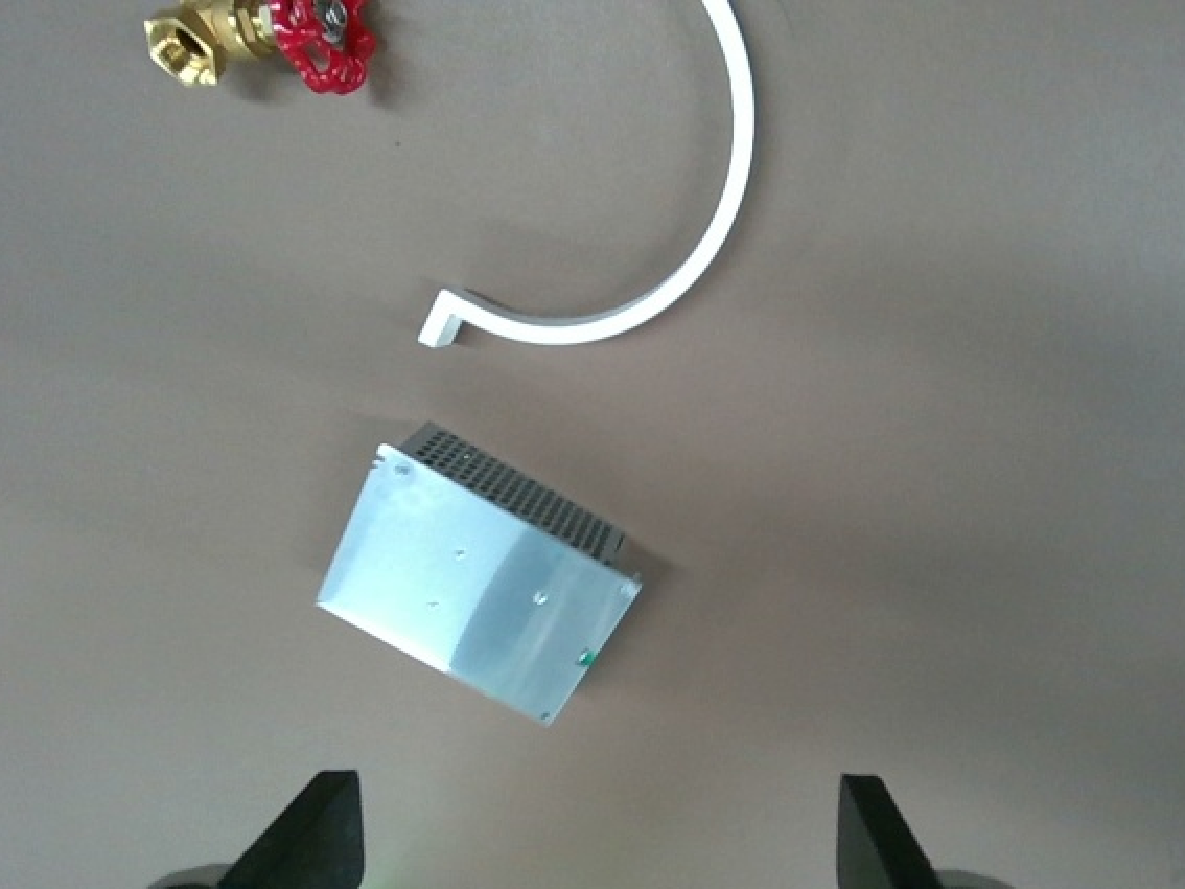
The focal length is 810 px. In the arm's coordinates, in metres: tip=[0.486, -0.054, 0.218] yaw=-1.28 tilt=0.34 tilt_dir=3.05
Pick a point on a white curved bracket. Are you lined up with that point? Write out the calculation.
White curved bracket: pixel (456, 308)
Where the gripper would land: (690, 452)
Gap right in the picture: about -0.095 m
Gap up in the picture: about 0.069 m
Picture right, in the arm's axes = (cos(yaw), sin(yaw)) = (cos(-1.28), sin(-1.28)) = (0.287, -0.958)
Picture up, in the arm's axes = (-sin(yaw), cos(yaw)) = (0.958, 0.287)
Move = gap right * picture right + gap up * picture up = -0.095 * (0.287, -0.958) + 0.069 * (0.958, 0.287) = (0.039, 0.111) m
Goal = tip + move = (0.486, -0.054) + (0.039, 0.111) = (0.525, 0.057) m
Distance to move = sqrt(0.039^2 + 0.111^2) = 0.118 m
Lined up (within 0.02 m)? 0.118 >= 0.02, so no
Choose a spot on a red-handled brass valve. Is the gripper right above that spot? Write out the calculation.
Red-handled brass valve: pixel (195, 36)
Where the gripper would land: (690, 452)
Gap right in the picture: about -0.177 m
Gap up in the picture: about 0.169 m
Picture right, in the arm's axes = (cos(yaw), sin(yaw)) = (cos(-1.28), sin(-1.28)) = (0.287, -0.958)
Picture up, in the arm's axes = (-sin(yaw), cos(yaw)) = (0.958, 0.287)
Move = gap right * picture right + gap up * picture up = -0.177 * (0.287, -0.958) + 0.169 * (0.958, 0.287) = (0.111, 0.218) m
Goal = tip + move = (0.486, -0.054) + (0.111, 0.218) = (0.597, 0.164) m
Distance to move = sqrt(0.111^2 + 0.218^2) = 0.245 m
Lined up (within 0.02 m)? 0.245 >= 0.02, so no
